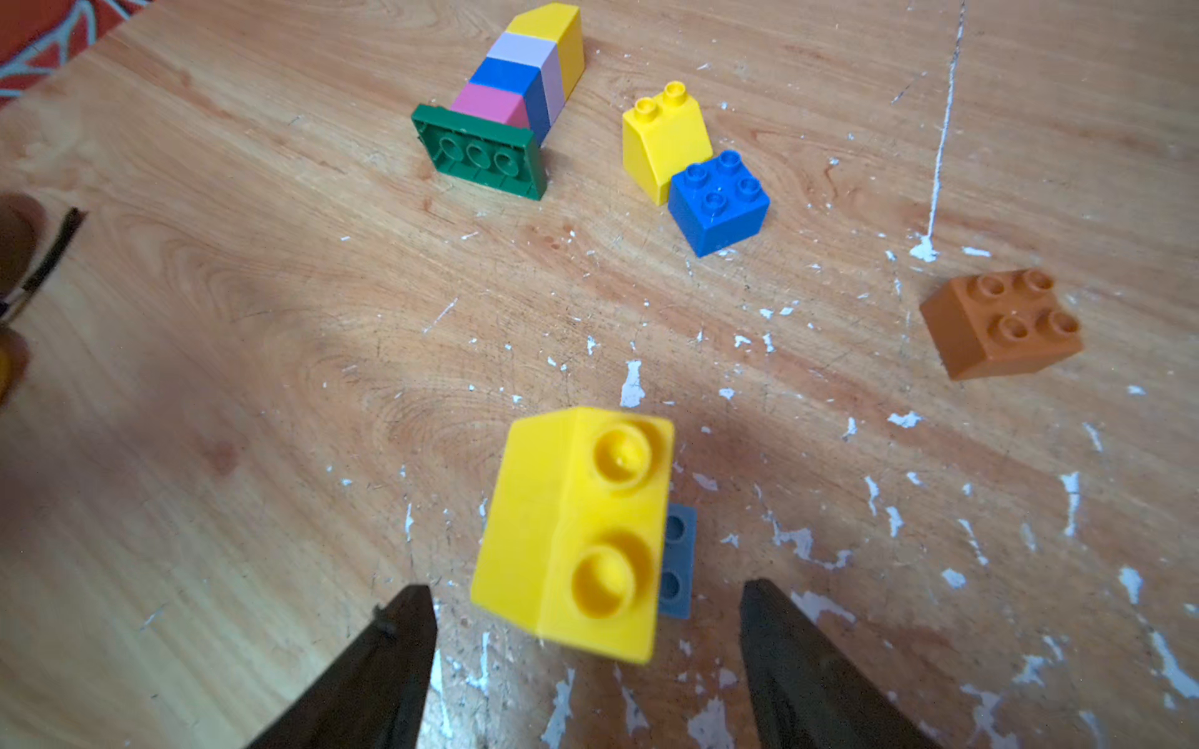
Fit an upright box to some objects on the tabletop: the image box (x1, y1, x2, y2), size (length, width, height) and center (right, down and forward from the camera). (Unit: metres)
1. brown toy block: [920, 269, 1083, 380]; [0.036, 0.034, 0.023]; [0.147, -0.016, 0.160] m
2. blue toy block: [668, 150, 770, 257]; [0.035, 0.034, 0.024]; [0.051, -0.069, 0.189] m

